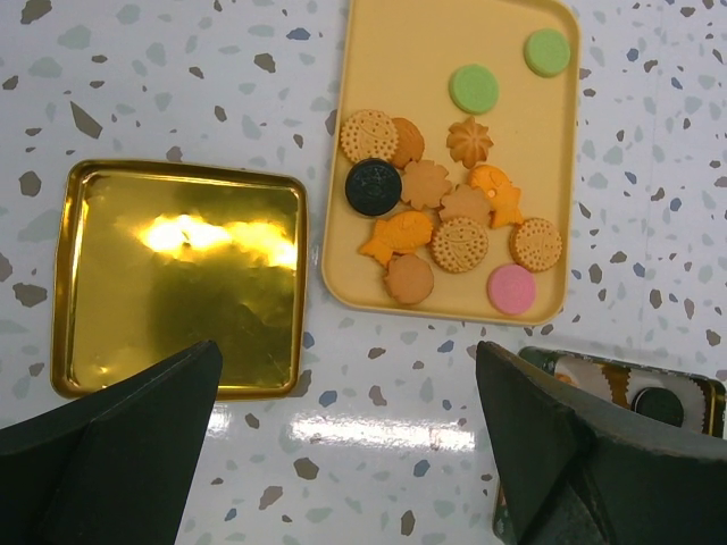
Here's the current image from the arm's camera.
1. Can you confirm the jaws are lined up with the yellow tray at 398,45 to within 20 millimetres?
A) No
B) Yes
A)
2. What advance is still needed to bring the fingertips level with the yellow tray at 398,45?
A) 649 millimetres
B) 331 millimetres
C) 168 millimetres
B)
